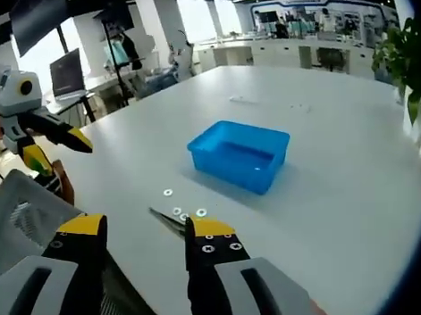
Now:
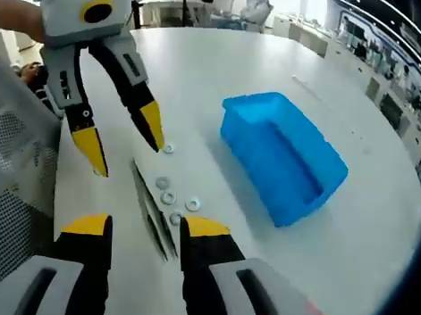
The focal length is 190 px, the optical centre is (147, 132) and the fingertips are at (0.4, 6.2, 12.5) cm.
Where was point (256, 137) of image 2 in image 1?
[219, 157]
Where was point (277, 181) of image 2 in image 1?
[245, 172]
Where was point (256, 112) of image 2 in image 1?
[212, 141]
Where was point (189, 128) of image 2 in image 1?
[173, 175]
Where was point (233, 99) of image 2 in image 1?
[193, 141]
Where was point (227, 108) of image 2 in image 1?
[191, 149]
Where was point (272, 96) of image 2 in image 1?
[218, 125]
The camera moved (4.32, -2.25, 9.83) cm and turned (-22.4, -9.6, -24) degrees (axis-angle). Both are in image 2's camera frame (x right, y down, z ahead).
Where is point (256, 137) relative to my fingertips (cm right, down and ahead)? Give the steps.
In image 1: (219, 157)
Lens distortion: too large to triangulate
Estimated depth ≈ 17.5 cm
Right of the camera ≈ 11.3 cm
Down from the camera ≈ 0.6 cm
Offset = (right, down, depth) - fingertips = (11.3, 0.6, 17.5) - (0.4, 6.2, 12.5) = (10.9, -5.6, 5.0) cm
If I closed now, would that point be between the fingertips? no
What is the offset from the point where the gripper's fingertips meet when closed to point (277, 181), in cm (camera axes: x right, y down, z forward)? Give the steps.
In image 1: (245, 172)
Lens distortion: significant, but it mostly cancels in the depth
Corrected for the turn = (245, 172) rotated by (22.4, 9.6, 24) degrees = (271, 144)
Disparity in y = 144 - 181 = -37 px
Pixels from centre = 144 - 132 = 12 px
Depth = (focal length * move down - pixels from centre * move ahead) / disparity = (190 * (-2.25) - 12 * 9.83) / (-37) = (-427.5 - 117.96) / (-37) = -545.46 / (-37) = 14.7 cm
Right of the camera ≈ 12.5 cm
Down from the camera ≈ 4.8 cm
Offset = (right, down, depth) - fingertips = (12.5, 4.8, 14.7) - (0.4, 6.2, 12.5) = (12.1, -1.4, 2.2) cm
If I closed now, would that point be between the fingertips? no
